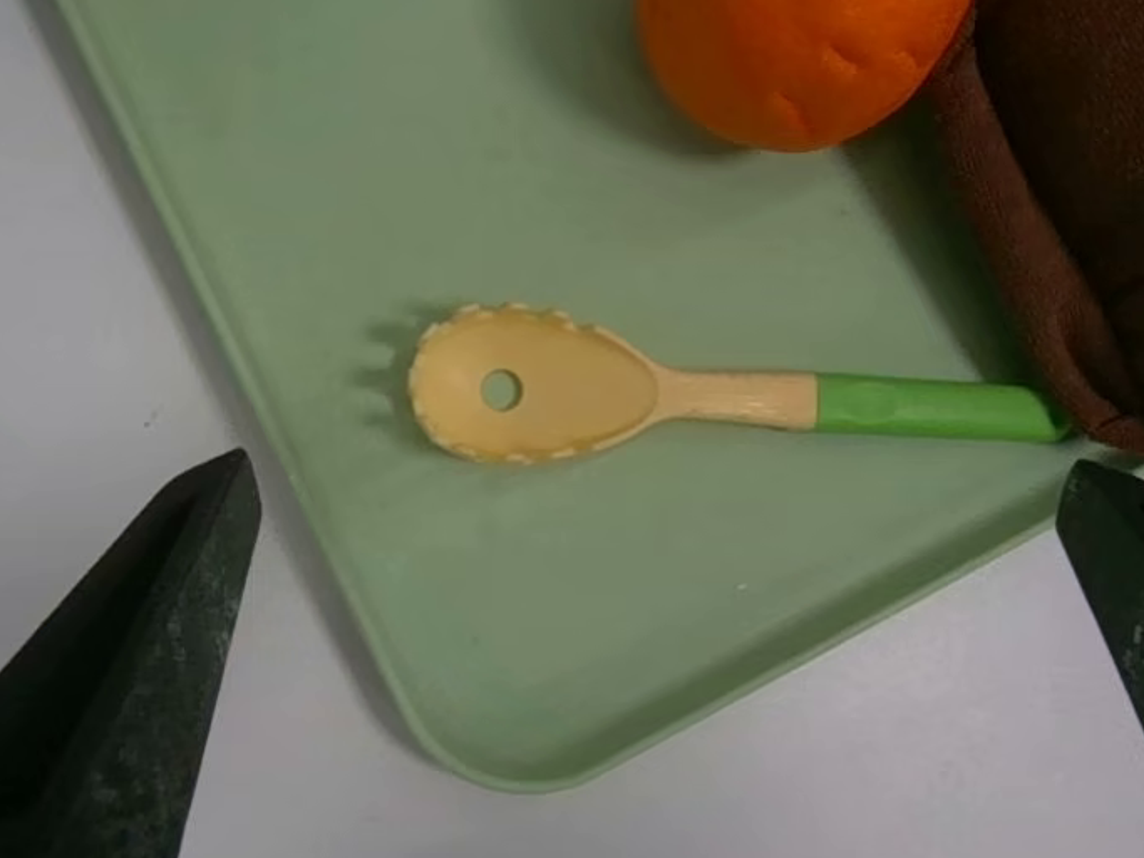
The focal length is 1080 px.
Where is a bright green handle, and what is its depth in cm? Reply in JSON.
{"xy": [866, 404], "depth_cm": 26.7}
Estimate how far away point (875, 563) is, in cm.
28.2
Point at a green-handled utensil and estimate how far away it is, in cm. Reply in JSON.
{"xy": [531, 387], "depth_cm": 25.2}
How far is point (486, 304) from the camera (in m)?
0.26
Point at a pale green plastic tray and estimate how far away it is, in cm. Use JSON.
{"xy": [412, 144], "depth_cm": 25.6}
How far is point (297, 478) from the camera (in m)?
0.24
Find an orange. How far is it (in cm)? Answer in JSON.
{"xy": [799, 2], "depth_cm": 20.8}
